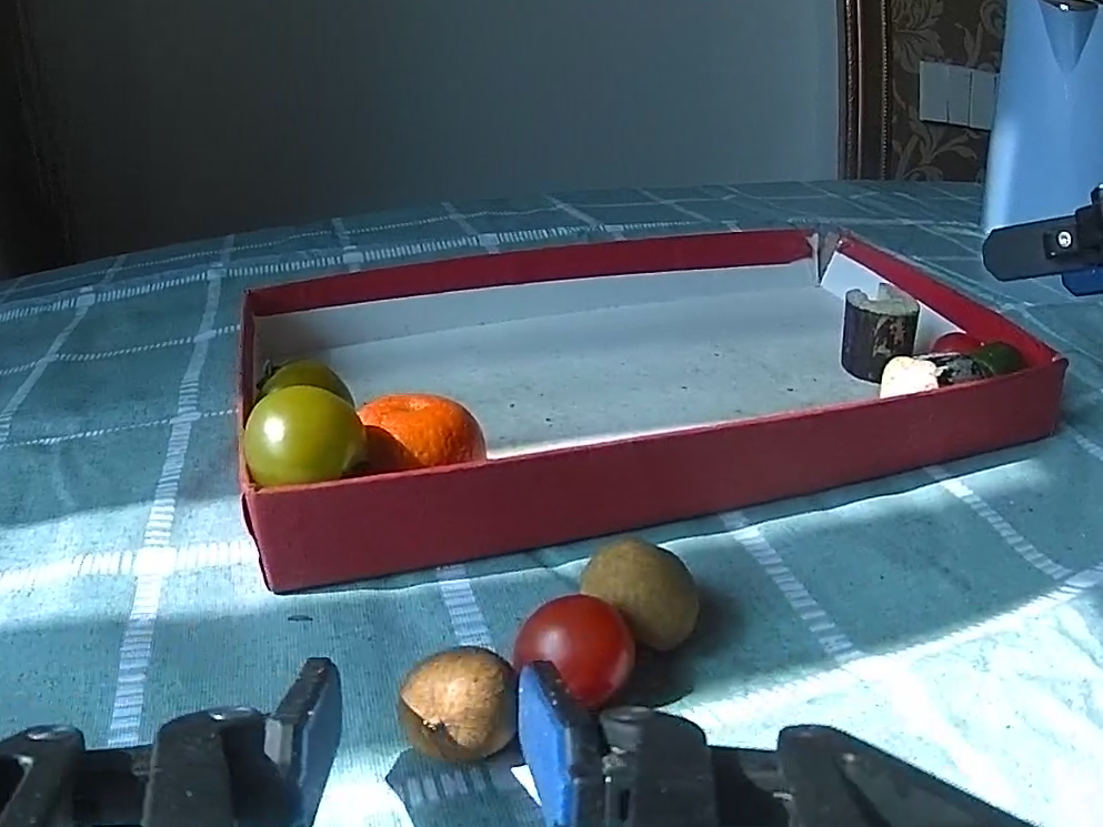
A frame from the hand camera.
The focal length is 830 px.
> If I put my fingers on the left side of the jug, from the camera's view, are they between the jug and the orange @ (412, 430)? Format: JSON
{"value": "yes"}
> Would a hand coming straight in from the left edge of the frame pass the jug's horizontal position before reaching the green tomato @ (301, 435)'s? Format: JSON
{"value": "no"}
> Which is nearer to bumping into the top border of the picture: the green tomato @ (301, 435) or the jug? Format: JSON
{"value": "the jug"}
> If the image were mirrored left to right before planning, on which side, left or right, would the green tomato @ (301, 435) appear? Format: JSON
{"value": "right"}
